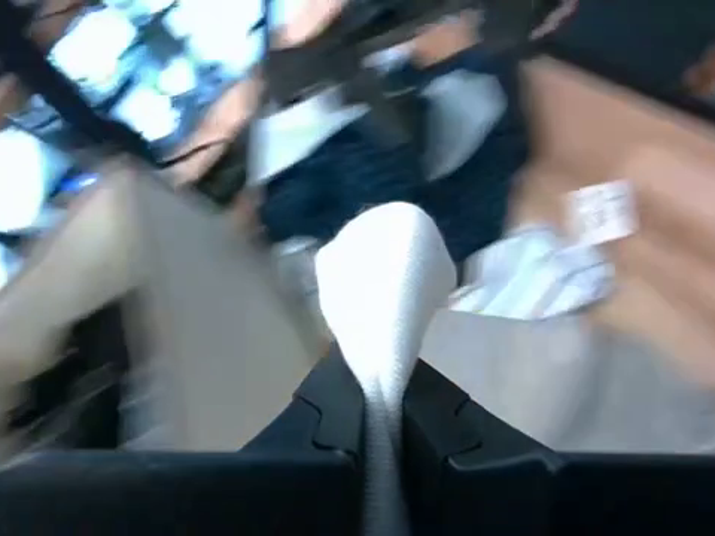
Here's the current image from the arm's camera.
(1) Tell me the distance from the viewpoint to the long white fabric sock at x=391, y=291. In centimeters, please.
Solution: Looks like 9 cm.
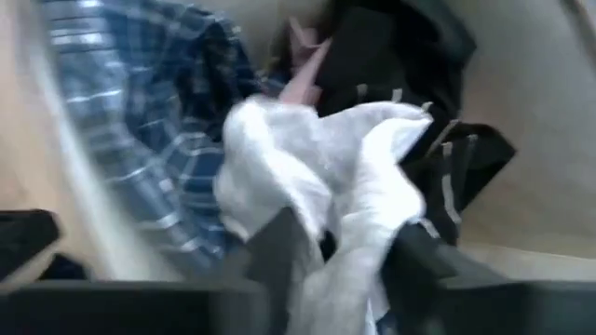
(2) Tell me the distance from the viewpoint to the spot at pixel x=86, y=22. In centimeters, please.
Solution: Looks like 12 cm.
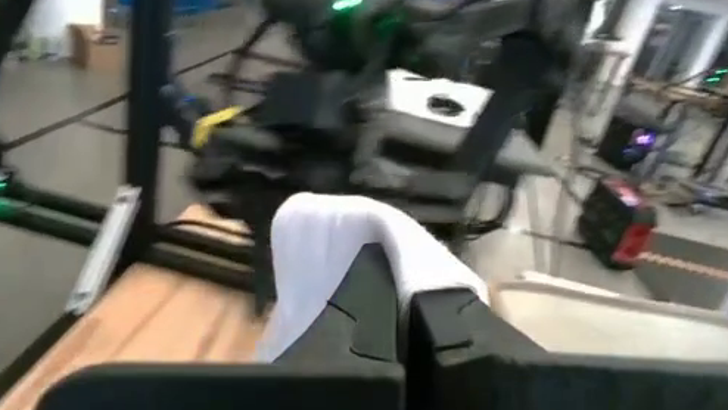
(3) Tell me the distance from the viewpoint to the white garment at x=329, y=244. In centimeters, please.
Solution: Looks like 11 cm.
